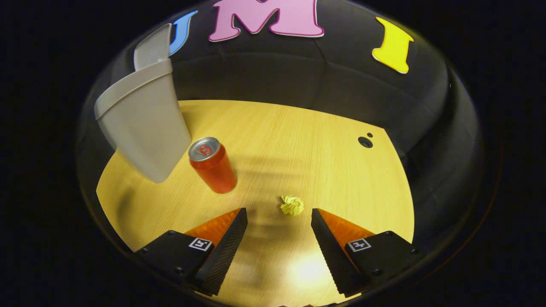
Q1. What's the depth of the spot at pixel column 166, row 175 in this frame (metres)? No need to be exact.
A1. The camera is 0.26 m from the spot at pixel column 166, row 175.

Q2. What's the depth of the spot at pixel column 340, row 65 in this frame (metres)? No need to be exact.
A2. The camera is 0.29 m from the spot at pixel column 340, row 65.

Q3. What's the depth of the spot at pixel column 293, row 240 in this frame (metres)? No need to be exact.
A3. The camera is 0.20 m from the spot at pixel column 293, row 240.

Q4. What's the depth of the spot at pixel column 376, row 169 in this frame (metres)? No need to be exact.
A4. The camera is 0.31 m from the spot at pixel column 376, row 169.

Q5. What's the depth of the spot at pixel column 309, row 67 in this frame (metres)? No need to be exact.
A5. The camera is 0.33 m from the spot at pixel column 309, row 67.

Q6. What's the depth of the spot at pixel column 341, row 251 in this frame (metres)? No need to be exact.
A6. The camera is 0.06 m from the spot at pixel column 341, row 251.

